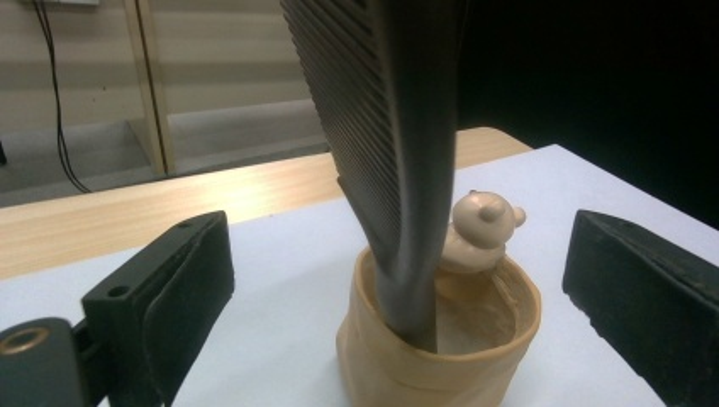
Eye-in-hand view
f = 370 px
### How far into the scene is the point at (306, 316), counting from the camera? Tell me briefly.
About 21.3 cm from the camera.

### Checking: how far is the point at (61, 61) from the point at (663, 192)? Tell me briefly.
It's about 160.9 cm.

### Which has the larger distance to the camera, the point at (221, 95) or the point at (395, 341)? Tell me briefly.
My answer is the point at (221, 95).

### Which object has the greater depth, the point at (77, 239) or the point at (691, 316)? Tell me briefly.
I think the point at (77, 239).

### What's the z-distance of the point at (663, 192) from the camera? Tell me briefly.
Estimated at 90.6 cm.

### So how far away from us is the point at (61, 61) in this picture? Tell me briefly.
98.9 cm from the camera.

